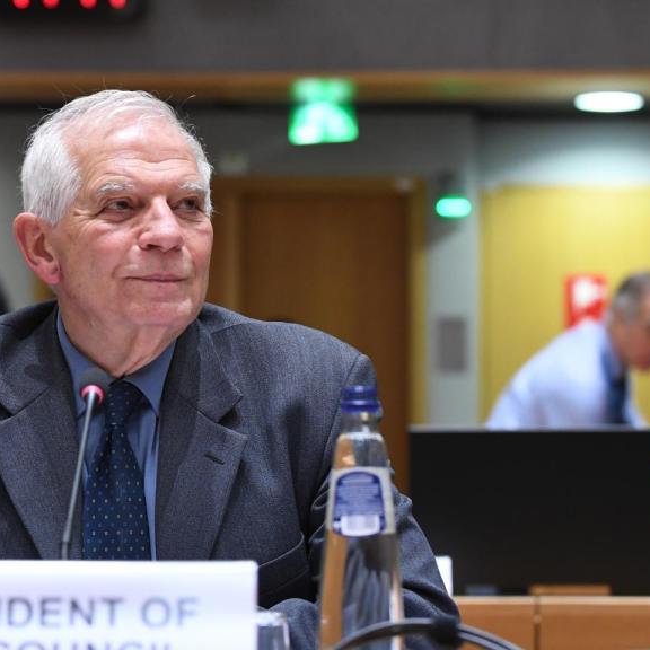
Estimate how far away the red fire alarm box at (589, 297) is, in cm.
696.9
